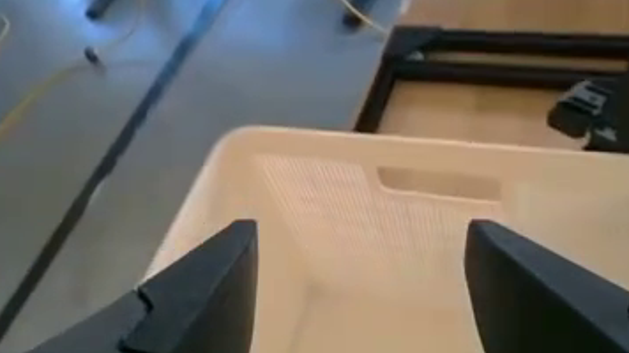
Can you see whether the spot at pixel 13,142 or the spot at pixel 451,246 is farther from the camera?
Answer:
spot at pixel 13,142
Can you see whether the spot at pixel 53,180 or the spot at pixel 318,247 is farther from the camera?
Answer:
spot at pixel 53,180
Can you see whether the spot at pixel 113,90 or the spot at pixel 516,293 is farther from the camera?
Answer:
spot at pixel 113,90
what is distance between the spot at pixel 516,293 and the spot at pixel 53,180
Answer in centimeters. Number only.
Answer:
221.0
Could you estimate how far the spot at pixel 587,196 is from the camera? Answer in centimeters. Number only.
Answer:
34.5
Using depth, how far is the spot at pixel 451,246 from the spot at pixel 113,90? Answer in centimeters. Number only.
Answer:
216.4
